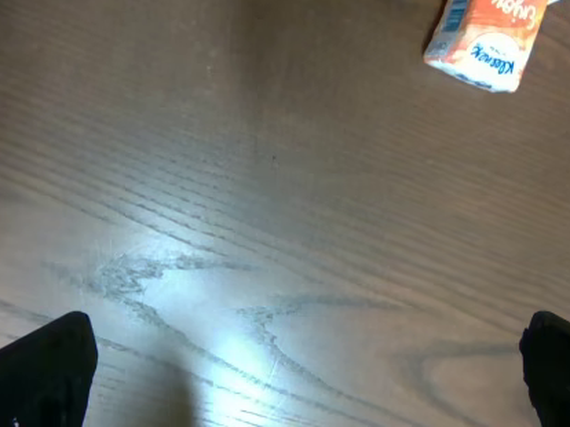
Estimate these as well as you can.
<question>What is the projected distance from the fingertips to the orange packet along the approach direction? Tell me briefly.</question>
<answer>Around 18.8 cm to go.</answer>
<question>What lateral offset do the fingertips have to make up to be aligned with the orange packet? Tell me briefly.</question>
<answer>Approximately 10.0 cm to the right.</answer>
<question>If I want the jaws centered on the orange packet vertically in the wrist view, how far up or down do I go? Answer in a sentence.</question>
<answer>Move 2.9 cm up.</answer>
